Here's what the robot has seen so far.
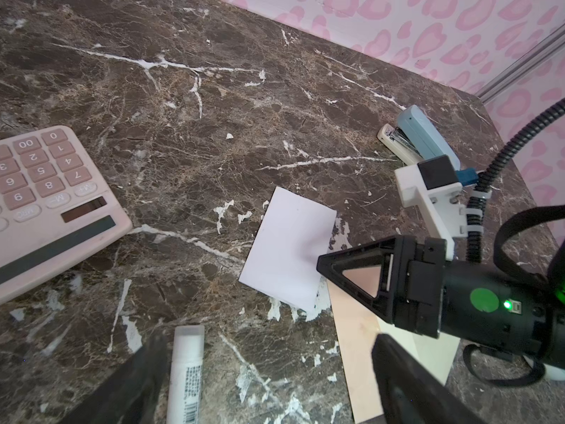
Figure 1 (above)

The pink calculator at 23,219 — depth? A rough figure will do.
177 mm

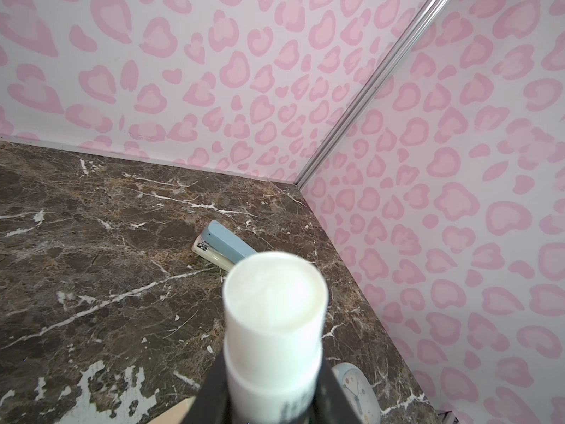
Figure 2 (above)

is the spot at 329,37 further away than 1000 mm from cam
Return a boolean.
false

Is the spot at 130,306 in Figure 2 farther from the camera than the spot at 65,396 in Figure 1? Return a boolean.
true

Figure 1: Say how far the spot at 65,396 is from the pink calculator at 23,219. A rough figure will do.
132 mm

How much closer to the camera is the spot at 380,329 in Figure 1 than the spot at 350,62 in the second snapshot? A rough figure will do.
352 mm

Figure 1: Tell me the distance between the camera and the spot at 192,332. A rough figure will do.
200 mm

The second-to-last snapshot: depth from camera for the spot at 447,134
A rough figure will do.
561 mm

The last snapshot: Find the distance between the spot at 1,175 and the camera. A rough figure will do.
341 mm

